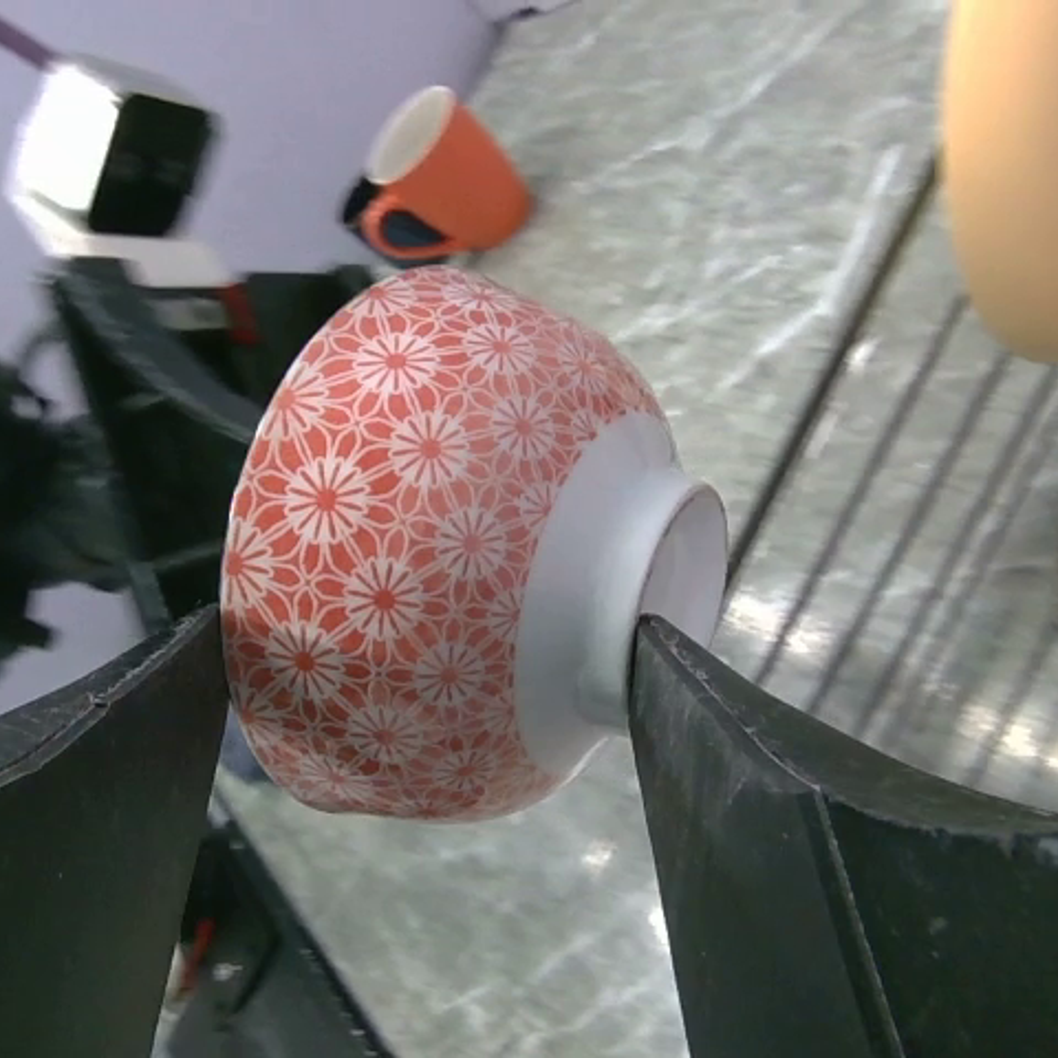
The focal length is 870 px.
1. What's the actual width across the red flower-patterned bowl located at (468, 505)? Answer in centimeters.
To grasp the red flower-patterned bowl located at (468, 505), the gripper must open about 9.3cm.
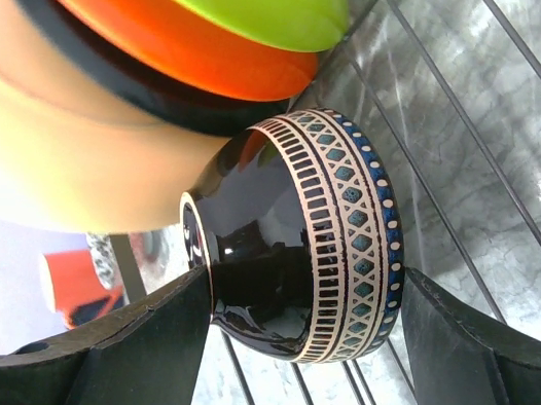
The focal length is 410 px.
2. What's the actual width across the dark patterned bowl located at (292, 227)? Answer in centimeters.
To grasp the dark patterned bowl located at (292, 227), the gripper must open about 8.2cm.
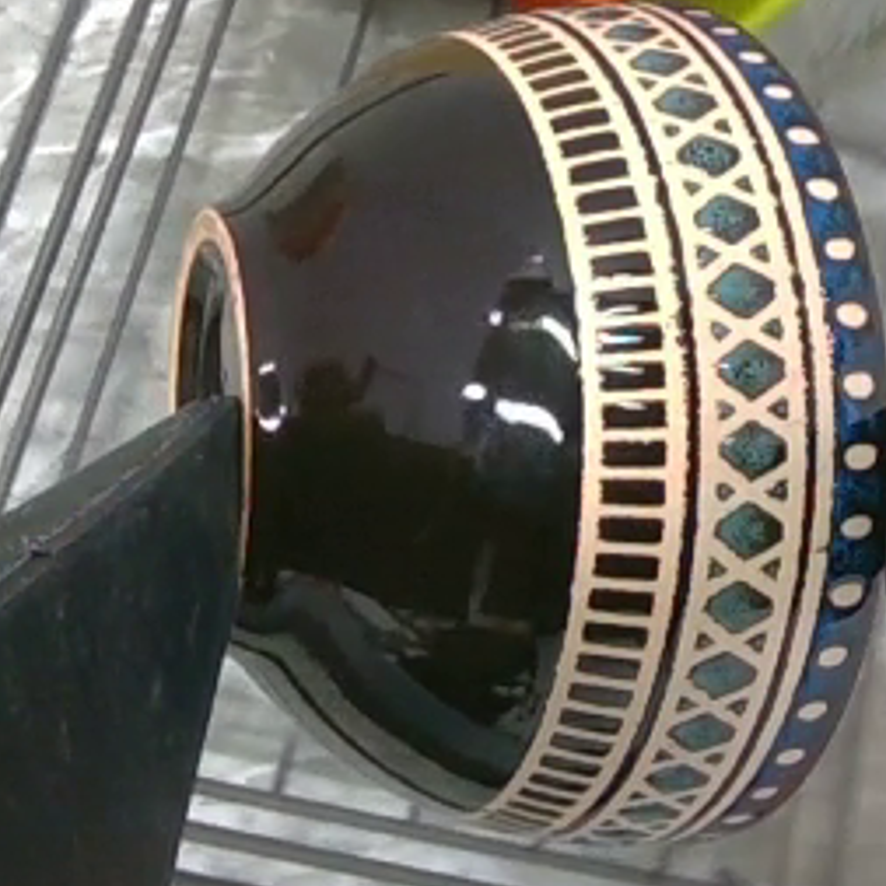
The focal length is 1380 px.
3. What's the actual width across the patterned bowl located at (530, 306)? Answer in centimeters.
To grasp the patterned bowl located at (530, 306), the gripper must open about 6.6cm.
